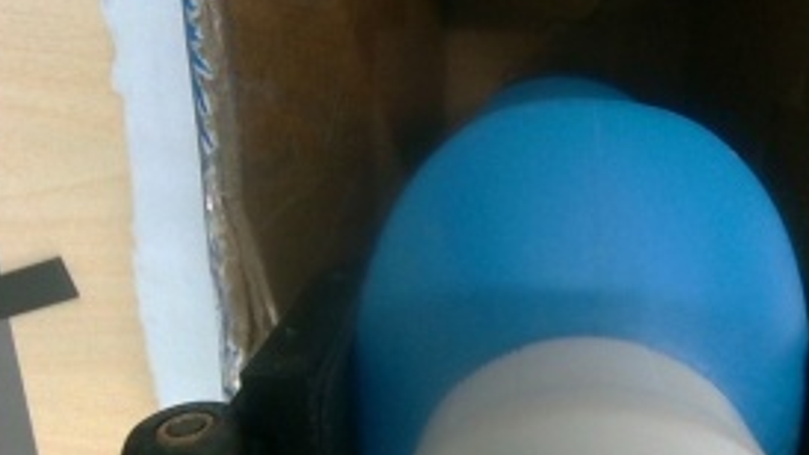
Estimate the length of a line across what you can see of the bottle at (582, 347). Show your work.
Physical size: about 5.6 cm
Edge pixels: (358, 356), (807, 339)
Size in the image = sqrt((807 - 358)^2 + (356 - 339)^2) = 449 px
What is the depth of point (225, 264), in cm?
9.3
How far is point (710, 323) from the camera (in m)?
0.07
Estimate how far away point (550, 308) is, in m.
0.07
